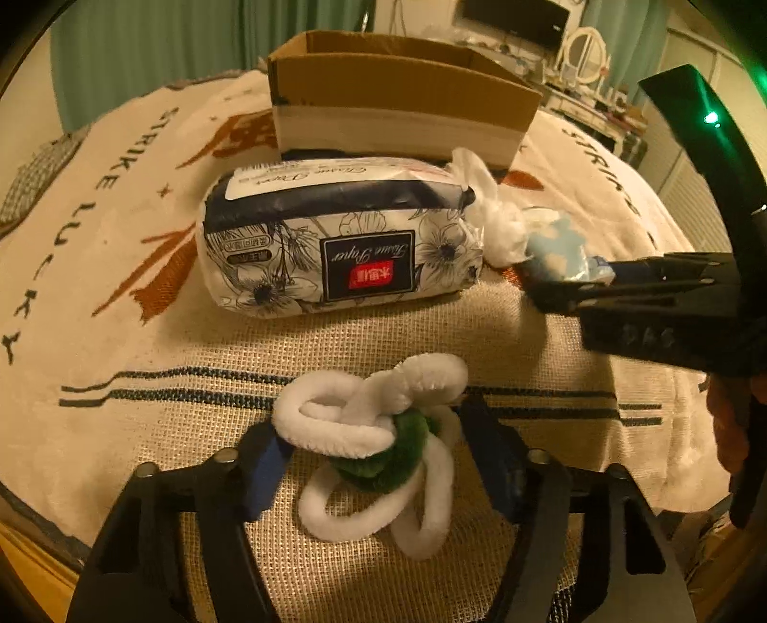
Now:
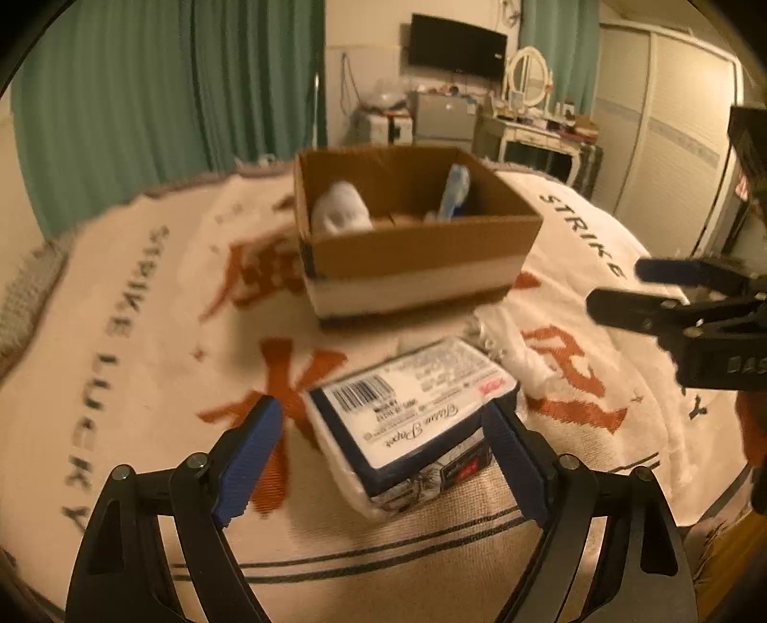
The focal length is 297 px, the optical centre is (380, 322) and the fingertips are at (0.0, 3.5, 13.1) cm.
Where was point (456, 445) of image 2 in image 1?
[351, 212]
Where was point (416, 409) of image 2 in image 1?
[316, 167]
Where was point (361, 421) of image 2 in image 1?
[248, 173]
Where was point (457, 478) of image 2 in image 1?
[354, 280]
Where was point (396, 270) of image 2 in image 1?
[363, 102]
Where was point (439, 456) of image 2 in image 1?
[321, 214]
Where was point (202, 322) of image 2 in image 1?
[178, 168]
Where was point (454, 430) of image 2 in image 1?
[352, 188]
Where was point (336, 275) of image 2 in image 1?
[299, 100]
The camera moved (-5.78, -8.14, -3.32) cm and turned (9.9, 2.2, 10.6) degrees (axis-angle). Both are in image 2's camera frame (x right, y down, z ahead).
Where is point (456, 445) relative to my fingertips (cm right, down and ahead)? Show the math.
Match in image 1: (351, 212)
Lens distortion: too large to triangulate
Estimated depth: about 13.7 cm
Right of the camera: about 3.8 cm
Down from the camera: about 6.2 cm
Offset = (right, down, depth) - fingertips = (3.8, 6.2, 13.7) - (0.0, 3.5, 13.1) = (3.8, 2.7, 0.6) cm
Between the fingers? no
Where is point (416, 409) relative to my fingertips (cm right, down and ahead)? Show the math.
Match in image 1: (316, 167)
Lens distortion: too large to triangulate
Estimated depth: about 14.7 cm
Right of the camera: about 1.9 cm
Down from the camera: about 4.4 cm
Offset = (right, down, depth) - fingertips = (1.9, 4.4, 14.7) - (0.0, 3.5, 13.1) = (1.9, 0.9, 1.6) cm
Between the fingers? maybe
